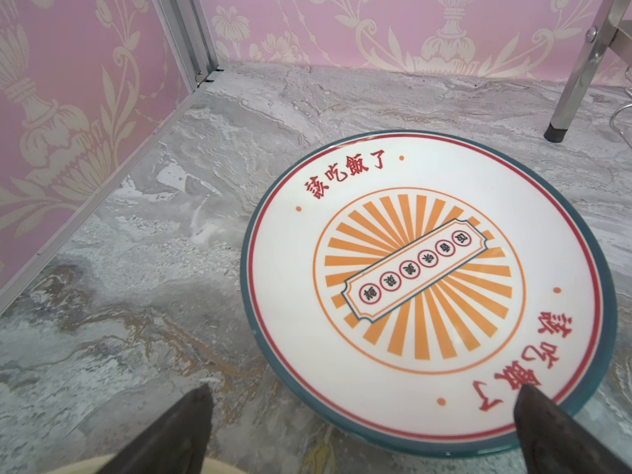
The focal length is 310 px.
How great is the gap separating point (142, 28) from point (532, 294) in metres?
0.443

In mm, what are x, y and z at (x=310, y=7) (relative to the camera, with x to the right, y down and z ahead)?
(-5, -259, 370)

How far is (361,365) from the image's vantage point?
0.489ft

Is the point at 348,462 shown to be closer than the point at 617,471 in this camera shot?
No

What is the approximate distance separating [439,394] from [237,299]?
0.386ft

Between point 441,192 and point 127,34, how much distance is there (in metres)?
0.356

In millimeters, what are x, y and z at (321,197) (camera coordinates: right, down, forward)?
(6, -26, 218)

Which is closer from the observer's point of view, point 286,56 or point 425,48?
point 425,48

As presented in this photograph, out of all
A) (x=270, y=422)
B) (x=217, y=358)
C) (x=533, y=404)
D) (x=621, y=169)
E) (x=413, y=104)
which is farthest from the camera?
(x=413, y=104)

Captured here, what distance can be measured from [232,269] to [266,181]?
0.255 ft

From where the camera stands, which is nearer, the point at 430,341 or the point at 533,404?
the point at 533,404

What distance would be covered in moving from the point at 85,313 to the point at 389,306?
0.169 meters

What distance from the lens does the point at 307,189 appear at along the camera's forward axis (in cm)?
21.8

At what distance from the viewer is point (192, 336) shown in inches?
7.06

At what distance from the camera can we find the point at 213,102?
0.338 meters

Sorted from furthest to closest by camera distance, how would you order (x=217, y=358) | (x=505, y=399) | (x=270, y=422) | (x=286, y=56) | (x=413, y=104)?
(x=286, y=56) > (x=413, y=104) > (x=217, y=358) > (x=270, y=422) > (x=505, y=399)

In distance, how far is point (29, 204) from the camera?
0.932 feet

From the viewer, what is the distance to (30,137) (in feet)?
0.916

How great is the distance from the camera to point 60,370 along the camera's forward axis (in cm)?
17.8

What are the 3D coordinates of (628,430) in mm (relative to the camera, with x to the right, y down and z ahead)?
(140, 82, 123)

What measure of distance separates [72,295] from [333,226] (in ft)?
0.511

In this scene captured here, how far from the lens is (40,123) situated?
0.284 metres

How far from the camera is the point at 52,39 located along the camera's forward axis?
0.284m
